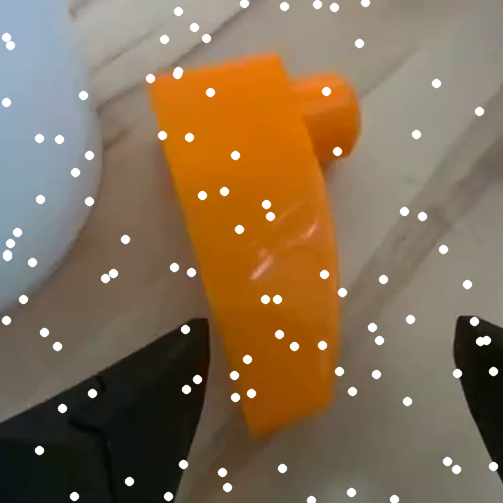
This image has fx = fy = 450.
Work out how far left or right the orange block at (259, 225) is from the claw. 1.9 cm left
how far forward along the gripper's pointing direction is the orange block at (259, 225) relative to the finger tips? 0.9 cm
